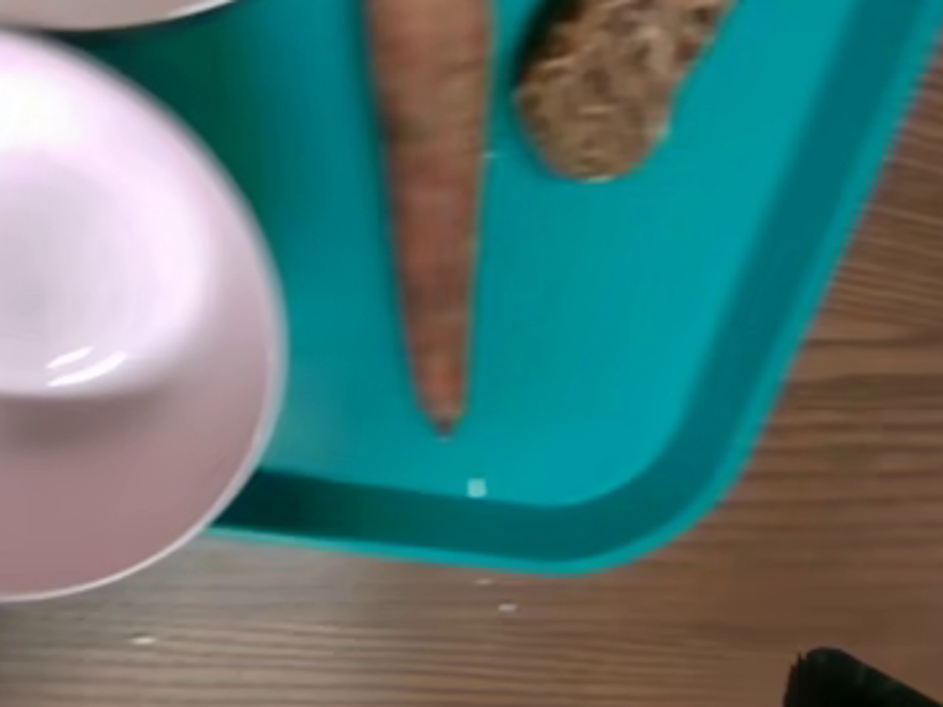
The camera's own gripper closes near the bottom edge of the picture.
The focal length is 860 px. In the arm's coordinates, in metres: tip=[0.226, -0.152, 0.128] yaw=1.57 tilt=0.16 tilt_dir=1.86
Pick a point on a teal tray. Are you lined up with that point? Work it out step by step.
Teal tray: pixel (655, 272)
Where the gripper would land: (298, 302)
Error right in the image ~ 0.095 m
Error up in the image ~ 0.006 m
Image right, in the arm's axes = (cos(yaw), sin(yaw)) = (cos(1.57), sin(1.57)) = (0.001, 1.000)
Image up, in the arm's axes = (-sin(yaw), cos(yaw)) = (-1.000, 0.001)
Move = error right * image right + error up * image up = 0.095 * (0.001, 1.000) + 0.006 * (-1.000, 0.001) = (-0.006, 0.095) m
Target = tip + move = (0.226, -0.152) + (-0.006, 0.095) = (0.220, -0.057) m
Distance to move = sqrt((-0.006)**2 + 0.095**2) = 0.095 m
Lined up (within 0.02 m)? 0.095 >= 0.02, so no
